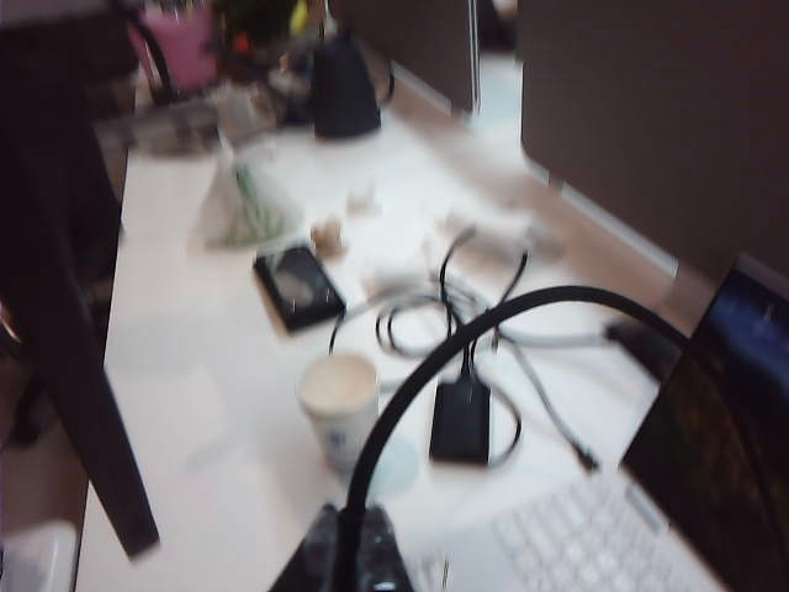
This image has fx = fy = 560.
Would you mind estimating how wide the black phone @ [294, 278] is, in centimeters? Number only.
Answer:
7.8
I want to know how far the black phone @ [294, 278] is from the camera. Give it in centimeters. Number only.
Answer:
74.4
